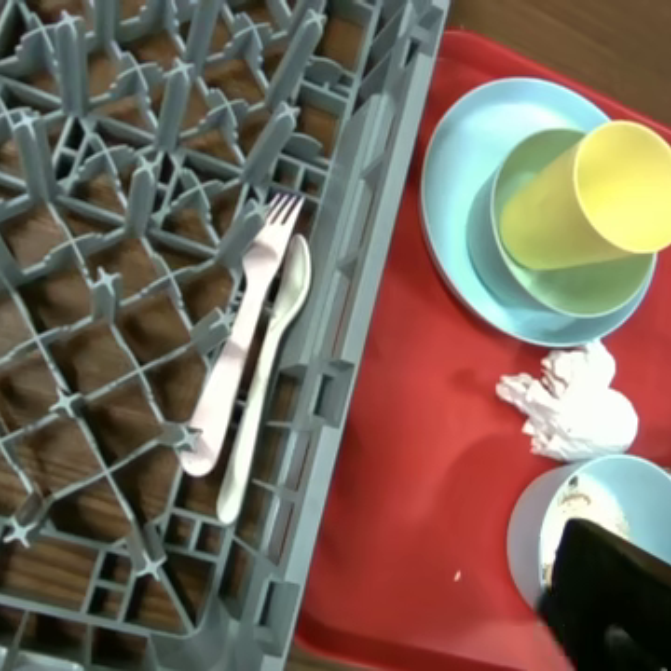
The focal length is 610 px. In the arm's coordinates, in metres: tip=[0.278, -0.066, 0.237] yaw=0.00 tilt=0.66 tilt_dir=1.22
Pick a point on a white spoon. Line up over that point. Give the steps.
White spoon: pixel (295, 273)
Spot straight below the gripper: (148, 467)
Offset right in the image ≈ 0.076 m
Offset up in the image ≈ 0.108 m
Image right, in the arm's axes = (cos(yaw), sin(yaw)) = (cos(0.00), sin(0.00)) = (1.000, 0.000)
Image up, in the arm's axes = (-sin(yaw), cos(yaw)) = (0.000, 1.000)
Move = offset right × image right + offset up × image up = 0.076 × (1.000, 0.000) + 0.108 × (0.000, 1.000) = (0.076, 0.108) m
New position = tip + move = (0.278, -0.066) + (0.076, 0.108) = (0.354, 0.042) m
Distance to move = √(0.076² + 0.108²) = 0.132 m
Lined up before the move (within 0.02 m)? 0.132 ≥ 0.02, so no
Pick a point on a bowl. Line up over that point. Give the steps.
Bowl: pixel (640, 504)
Spot straight below the gripper: (148, 467)
Offset right in the image ≈ 0.304 m
Offset up in the image ≈ -0.024 m
Image right, in the arm's axes = (cos(yaw), sin(yaw)) = (cos(0.00), sin(0.00)) = (1.000, 0.000)
Image up, in the arm's axes = (-sin(yaw), cos(yaw)) = (0.000, 1.000)
Move = offset right × image right + offset up × image up = 0.304 × (1.000, 0.000) + (-0.024) × (0.000, 1.000) = (0.304, -0.024) m
New position = tip + move = (0.278, -0.066) + (0.304, -0.024) = (0.582, -0.090) m
Distance to move = √(0.304² + (-0.024)²) = 0.305 m
Lined up before the move (within 0.02 m)? 0.305 ≥ 0.02, so no
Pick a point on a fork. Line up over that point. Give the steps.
Fork: pixel (267, 250)
Spot straight below the gripper: (148, 467)
Offset right in the image ≈ 0.059 m
Offset up in the image ≈ 0.119 m
Image right, in the arm's axes = (cos(yaw), sin(yaw)) = (cos(0.00), sin(0.00)) = (1.000, 0.000)
Image up, in the arm's axes = (-sin(yaw), cos(yaw)) = (0.000, 1.000)
Move = offset right × image right + offset up × image up = 0.059 × (1.000, 0.000) + 0.119 × (0.000, 1.000) = (0.059, 0.119) m
New position = tip + move = (0.278, -0.066) + (0.059, 0.119) = (0.337, 0.053) m
Distance to move = √(0.059² + 0.119²) = 0.133 m
Lined up before the move (within 0.02 m)? 0.133 ≥ 0.02, so no
